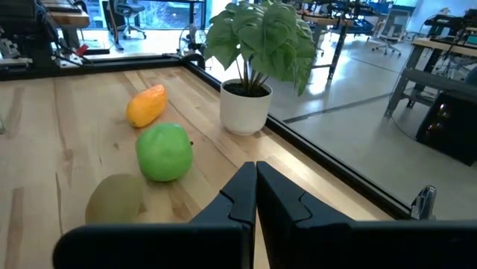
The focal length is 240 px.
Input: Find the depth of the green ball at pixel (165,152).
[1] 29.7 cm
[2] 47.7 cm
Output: 1
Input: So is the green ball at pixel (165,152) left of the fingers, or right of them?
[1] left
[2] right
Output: 1
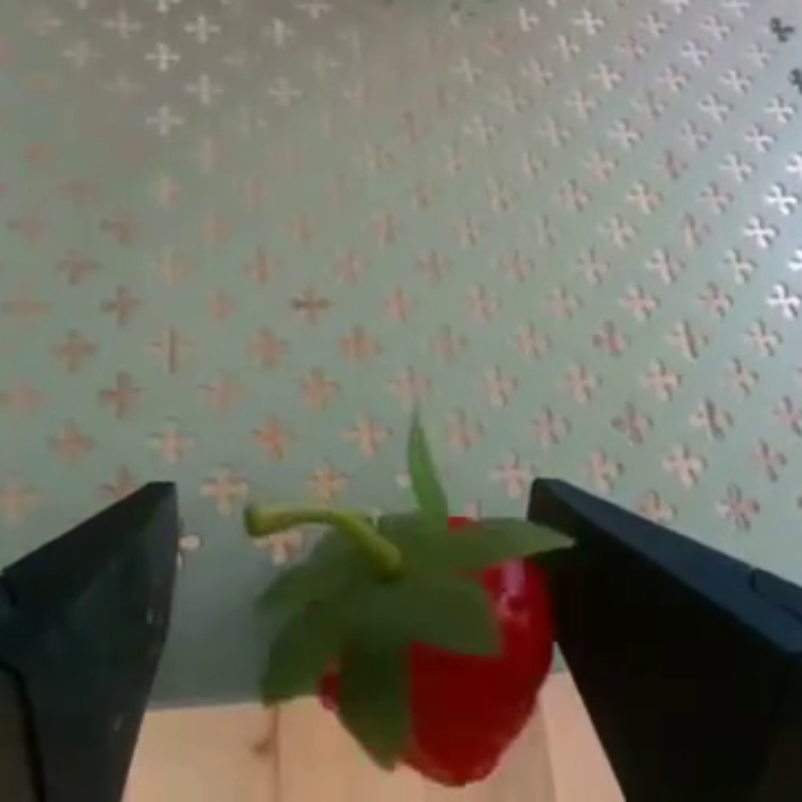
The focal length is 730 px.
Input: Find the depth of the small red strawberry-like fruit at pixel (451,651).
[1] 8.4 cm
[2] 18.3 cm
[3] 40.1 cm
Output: 1
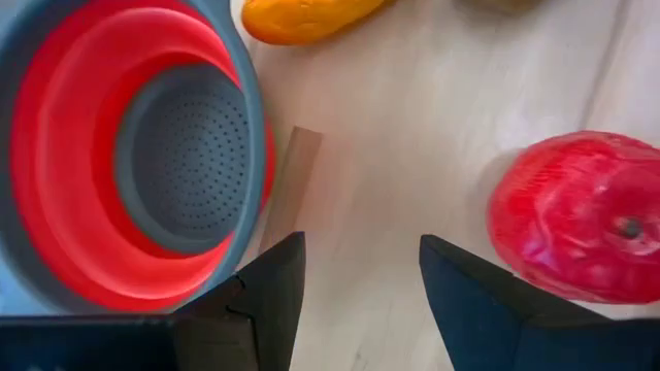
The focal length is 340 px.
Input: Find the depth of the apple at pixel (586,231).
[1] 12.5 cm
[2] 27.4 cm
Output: 1
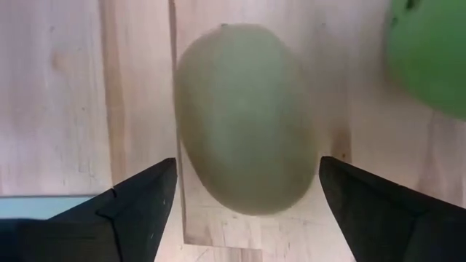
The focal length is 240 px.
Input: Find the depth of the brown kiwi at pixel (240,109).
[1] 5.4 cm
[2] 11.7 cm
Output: 2
